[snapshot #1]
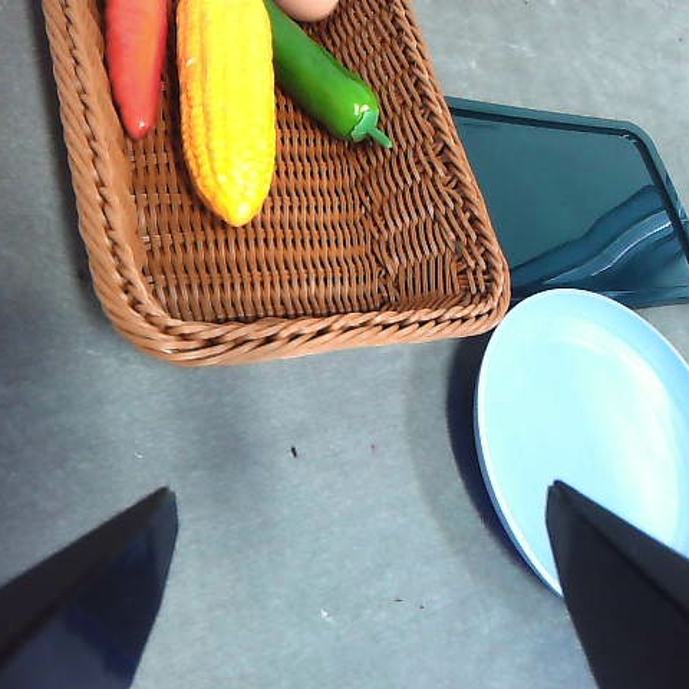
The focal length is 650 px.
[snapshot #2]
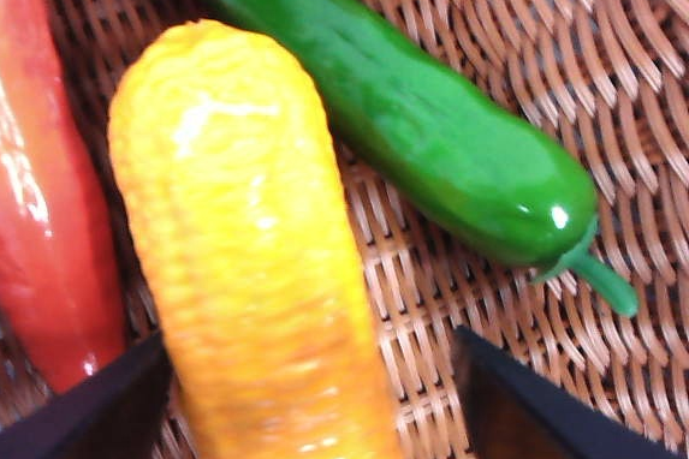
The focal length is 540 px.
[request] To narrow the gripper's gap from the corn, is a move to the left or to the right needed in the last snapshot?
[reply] Left
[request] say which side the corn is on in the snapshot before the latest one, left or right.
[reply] Left
